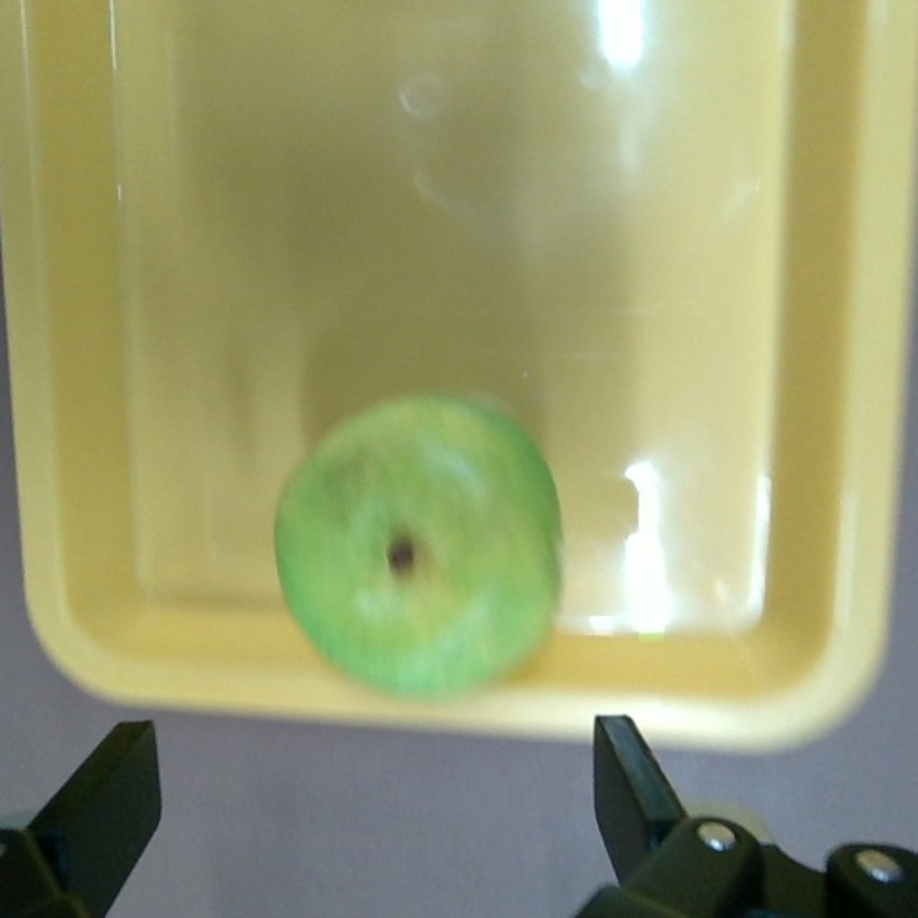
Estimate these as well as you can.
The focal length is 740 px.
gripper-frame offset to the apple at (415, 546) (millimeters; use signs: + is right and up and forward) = [+9, +38, +17]
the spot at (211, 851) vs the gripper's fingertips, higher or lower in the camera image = lower
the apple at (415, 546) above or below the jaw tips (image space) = above
